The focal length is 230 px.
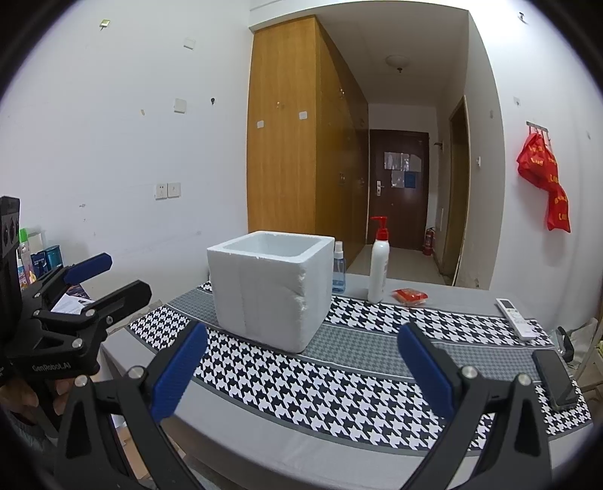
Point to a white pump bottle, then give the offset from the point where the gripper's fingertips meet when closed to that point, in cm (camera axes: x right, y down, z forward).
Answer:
(379, 270), offset (17.2, -0.6, 36.6)

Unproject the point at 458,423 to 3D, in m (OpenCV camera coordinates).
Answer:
(0.046, 0.049, 0.042)

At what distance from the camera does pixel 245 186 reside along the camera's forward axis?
69.58 inches

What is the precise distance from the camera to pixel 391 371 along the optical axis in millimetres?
306

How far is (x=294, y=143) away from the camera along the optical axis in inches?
60.01

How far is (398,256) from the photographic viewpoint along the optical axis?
3360mm

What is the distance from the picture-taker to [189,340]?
3.46 inches

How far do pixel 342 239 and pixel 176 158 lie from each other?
180.8cm

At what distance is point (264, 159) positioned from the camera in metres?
1.654

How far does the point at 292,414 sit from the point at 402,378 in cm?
17.0

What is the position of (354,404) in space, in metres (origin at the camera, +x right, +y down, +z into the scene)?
(0.070, 0.195, 0.254)

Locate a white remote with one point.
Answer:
(515, 317)

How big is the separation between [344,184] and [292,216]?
0.899 metres

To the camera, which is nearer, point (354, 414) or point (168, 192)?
point (354, 414)

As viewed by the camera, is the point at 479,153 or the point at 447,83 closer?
the point at 479,153

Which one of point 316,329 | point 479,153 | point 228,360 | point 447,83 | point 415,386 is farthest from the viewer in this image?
point 447,83

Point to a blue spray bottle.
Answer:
[338,270]

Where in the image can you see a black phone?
(554,379)

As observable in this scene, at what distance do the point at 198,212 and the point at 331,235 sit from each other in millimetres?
1172

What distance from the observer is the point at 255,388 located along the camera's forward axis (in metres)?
0.283

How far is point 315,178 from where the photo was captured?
1.544m
